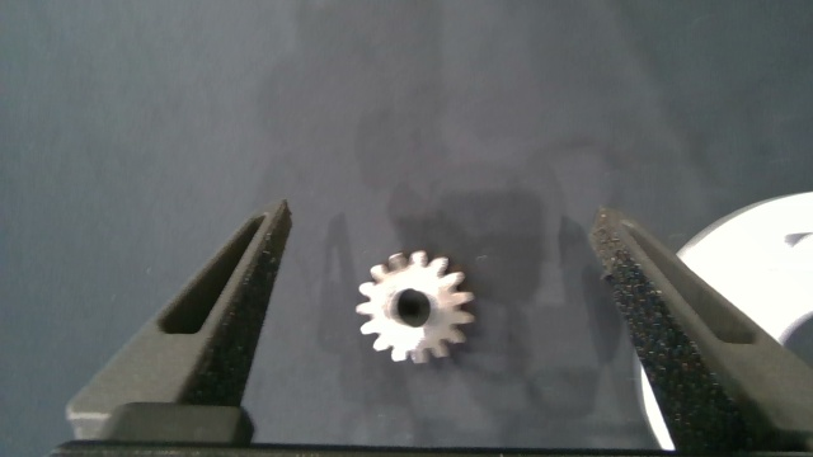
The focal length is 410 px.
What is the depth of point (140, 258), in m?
0.192
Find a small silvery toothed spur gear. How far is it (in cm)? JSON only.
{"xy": [413, 311], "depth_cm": 16.2}
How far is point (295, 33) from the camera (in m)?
0.181
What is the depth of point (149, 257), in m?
0.192
